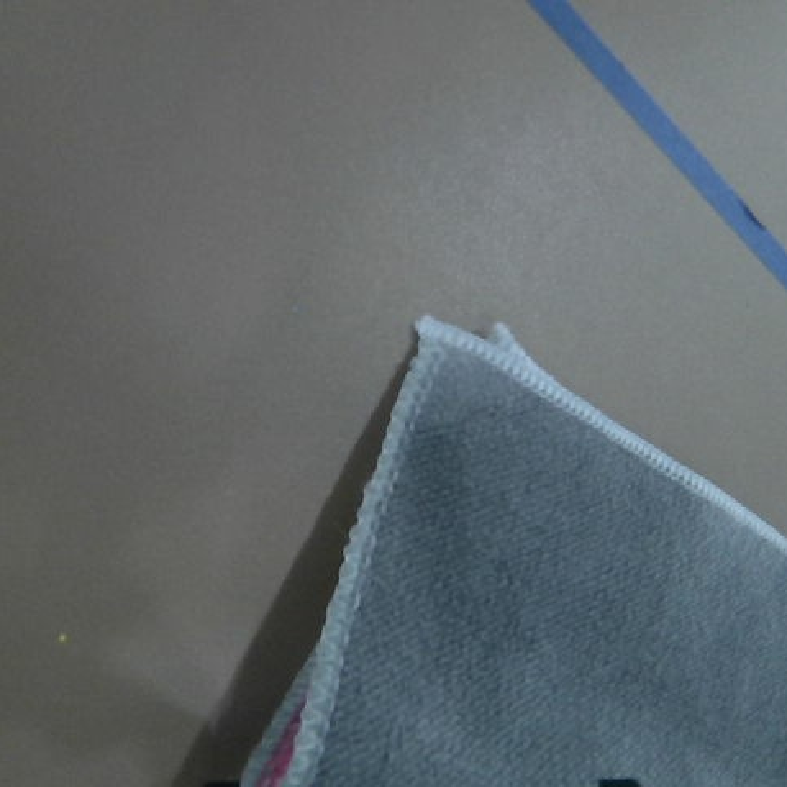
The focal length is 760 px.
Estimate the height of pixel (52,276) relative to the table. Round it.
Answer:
Its height is 0 centimeters.
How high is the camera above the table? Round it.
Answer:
It's 16 centimeters up.
